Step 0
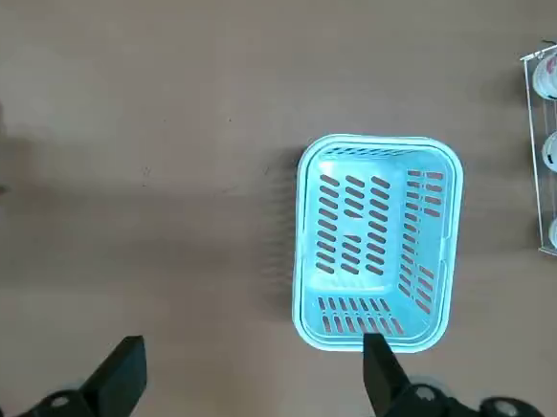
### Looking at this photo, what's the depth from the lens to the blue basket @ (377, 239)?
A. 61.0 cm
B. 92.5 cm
A

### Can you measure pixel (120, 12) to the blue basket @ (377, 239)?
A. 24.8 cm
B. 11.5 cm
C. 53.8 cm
C

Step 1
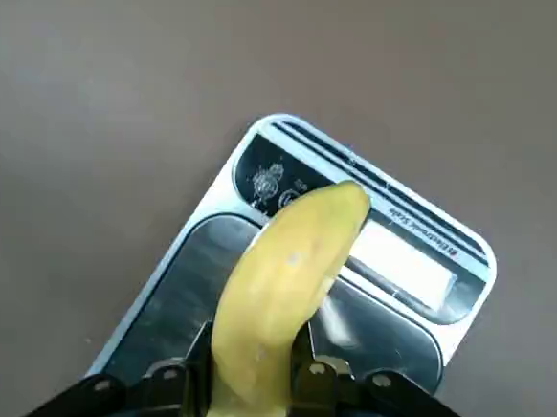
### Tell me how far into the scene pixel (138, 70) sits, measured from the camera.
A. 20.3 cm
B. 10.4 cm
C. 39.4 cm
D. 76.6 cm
A

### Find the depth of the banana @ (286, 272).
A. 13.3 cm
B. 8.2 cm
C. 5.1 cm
A

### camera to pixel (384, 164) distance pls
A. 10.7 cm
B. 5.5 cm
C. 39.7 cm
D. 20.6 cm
D

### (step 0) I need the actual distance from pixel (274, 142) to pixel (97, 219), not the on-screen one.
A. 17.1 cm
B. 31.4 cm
B

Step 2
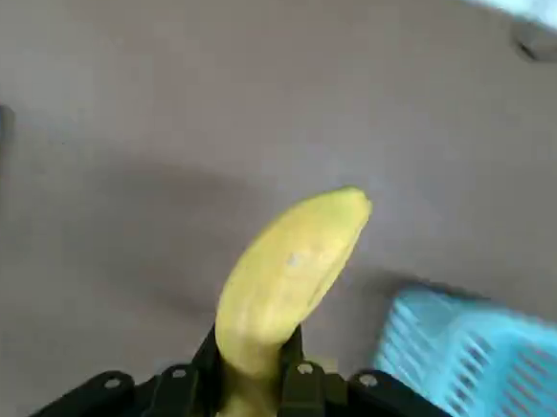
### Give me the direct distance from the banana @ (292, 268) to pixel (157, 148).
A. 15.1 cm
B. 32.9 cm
B

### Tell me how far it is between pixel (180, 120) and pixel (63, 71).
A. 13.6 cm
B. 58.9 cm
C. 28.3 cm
A

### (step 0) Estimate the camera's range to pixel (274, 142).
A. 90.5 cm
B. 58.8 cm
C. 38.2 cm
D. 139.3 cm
B

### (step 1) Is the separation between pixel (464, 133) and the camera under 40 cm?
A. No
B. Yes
B

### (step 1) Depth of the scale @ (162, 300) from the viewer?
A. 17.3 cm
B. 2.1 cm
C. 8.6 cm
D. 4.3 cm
A

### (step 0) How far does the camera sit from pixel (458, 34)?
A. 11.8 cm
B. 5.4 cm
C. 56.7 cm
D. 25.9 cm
C

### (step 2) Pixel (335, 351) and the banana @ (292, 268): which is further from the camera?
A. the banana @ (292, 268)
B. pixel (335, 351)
B

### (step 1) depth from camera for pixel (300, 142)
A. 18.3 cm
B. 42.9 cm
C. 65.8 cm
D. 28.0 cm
A

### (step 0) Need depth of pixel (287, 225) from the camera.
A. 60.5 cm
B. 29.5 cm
A

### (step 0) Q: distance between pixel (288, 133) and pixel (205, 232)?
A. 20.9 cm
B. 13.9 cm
A

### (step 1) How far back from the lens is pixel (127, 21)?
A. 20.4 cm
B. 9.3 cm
A

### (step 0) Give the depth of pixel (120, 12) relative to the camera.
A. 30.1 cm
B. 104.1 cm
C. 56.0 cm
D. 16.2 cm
C

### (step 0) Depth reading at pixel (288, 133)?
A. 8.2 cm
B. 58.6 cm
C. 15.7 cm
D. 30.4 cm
B

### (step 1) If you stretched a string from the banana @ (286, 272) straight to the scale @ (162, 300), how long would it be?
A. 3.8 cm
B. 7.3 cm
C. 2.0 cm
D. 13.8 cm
B

